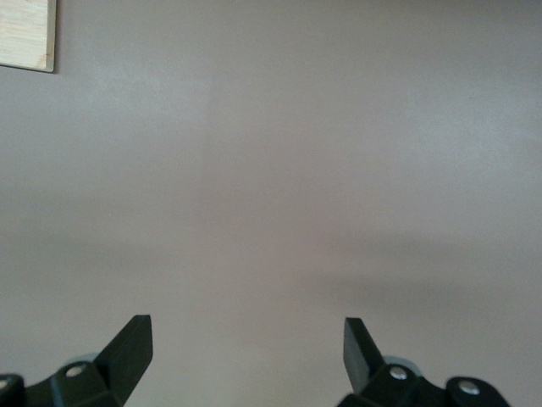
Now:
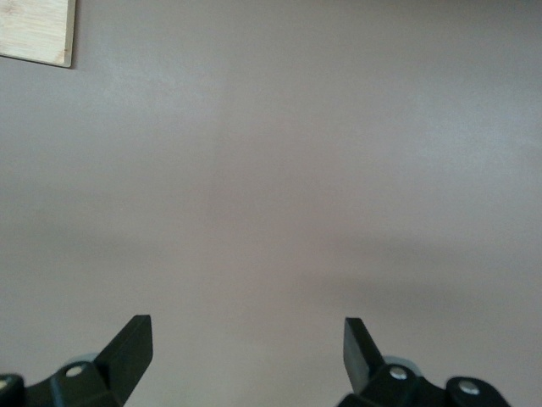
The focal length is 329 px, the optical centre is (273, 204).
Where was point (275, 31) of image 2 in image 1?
[260, 29]
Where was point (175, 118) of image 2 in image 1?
[161, 120]
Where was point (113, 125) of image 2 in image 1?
[99, 129]
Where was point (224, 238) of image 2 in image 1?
[215, 242]
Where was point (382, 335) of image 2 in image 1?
[379, 336]
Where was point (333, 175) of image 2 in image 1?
[324, 174]
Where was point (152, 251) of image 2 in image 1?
[142, 257]
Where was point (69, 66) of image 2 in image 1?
[51, 71]
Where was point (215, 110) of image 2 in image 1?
[202, 111]
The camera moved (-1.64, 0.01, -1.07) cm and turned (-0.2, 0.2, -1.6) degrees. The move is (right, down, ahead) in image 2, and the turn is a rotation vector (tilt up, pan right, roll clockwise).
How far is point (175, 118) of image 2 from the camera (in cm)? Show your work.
Match in image 1: (161, 120)
Lens distortion: small
With the camera's turn undone = (161, 120) rotated by (0.2, -0.2, 1.6) degrees = (162, 116)
Shift in x = 162 - 175 = -13 px
Pixels from centre = 162 - 273 = -111 px
Depth = (focal length * move right - pixels from centre * move ahead) / shift = (329 * (-1.64) - (-111) * (-1.07)) / (-13) = (-539.56 - 118.77) / (-13) = -658.33 / (-13) = 50.6 cm
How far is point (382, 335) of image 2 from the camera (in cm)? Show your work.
Match in image 1: (379, 336)
Lens distortion: small
With the camera's turn undone = (379, 336) rotated by (0.2, -0.2, 1.6) degrees = (374, 337)
Shift in x = 374 - 382 = -8 px, too small to triangulate
Estimated depth ≈ 55.3 cm
